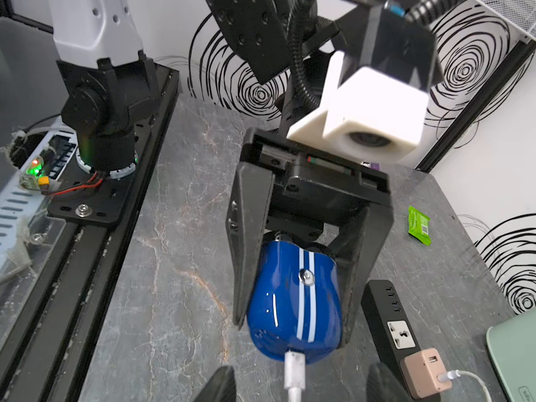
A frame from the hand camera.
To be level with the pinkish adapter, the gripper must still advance 15.0 centimeters.
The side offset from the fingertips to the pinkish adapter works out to 13.7 centimeters to the right.
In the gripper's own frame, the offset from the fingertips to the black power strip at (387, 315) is 11.8 centimeters to the right, 20.6 centimeters down and 23.6 centimeters forward.
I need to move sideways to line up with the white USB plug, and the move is 0.4 centimeters to the left.
